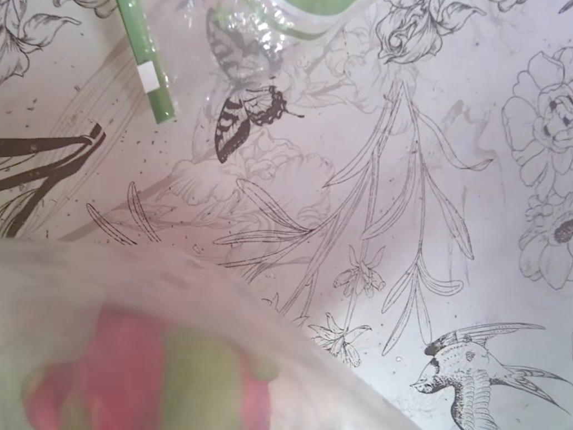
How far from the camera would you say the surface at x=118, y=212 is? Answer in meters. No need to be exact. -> Somewhere near 0.22 m.
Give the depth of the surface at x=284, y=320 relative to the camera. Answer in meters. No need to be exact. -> Roughly 0.27 m from the viewpoint.
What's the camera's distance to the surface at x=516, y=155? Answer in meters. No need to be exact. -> 0.36 m from the camera.
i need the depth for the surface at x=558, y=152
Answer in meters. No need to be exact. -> Roughly 0.37 m from the viewpoint.
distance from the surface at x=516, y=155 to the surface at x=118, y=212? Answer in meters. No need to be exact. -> It comes to 0.31 m.
